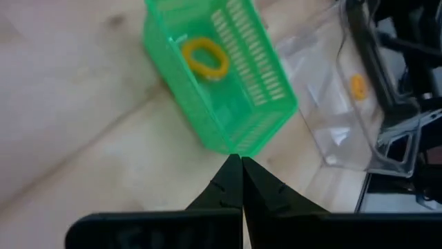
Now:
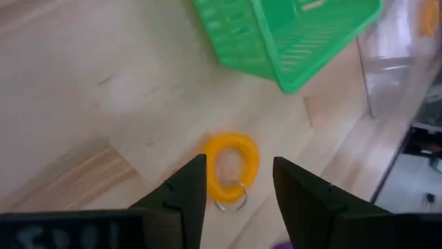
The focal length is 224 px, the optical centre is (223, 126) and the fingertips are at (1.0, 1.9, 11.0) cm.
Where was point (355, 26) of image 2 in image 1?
[285, 113]
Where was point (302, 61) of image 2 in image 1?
[258, 136]
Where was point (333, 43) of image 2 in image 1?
[276, 123]
